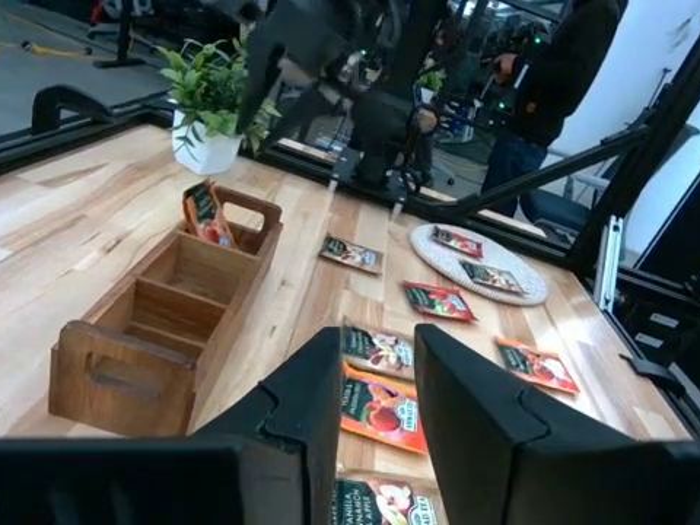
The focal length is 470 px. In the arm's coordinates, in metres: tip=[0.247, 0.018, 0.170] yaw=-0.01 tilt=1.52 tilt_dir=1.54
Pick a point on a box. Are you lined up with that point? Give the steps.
Box: at (161, 328)
Spot straight below the gripper: below the picture
Gap right in the picture ≈ -0.094 m
Gap up in the picture ≈ 0.194 m
Picture right, in the arm's axes = (cos(yaw), sin(yaw)) = (cos(-0.01), sin(-0.01)) = (1.000, -0.010)
Picture up, in the arm's axes = (-sin(yaw), cos(yaw)) = (0.010, 1.000)
Move = gap right · picture right + gap up · picture up = -0.094 · (1.000, -0.010) + 0.194 · (0.010, 1.000) = (-0.092, 0.195) m
Goal = tip + move = (0.247, 0.018) + (-0.092, 0.195) = (0.155, 0.213) m
Distance to move = √((-0.092)² + 0.195²) = 0.216 m
Lined up (within 0.02 m)? 0.216 ≥ 0.02, so no
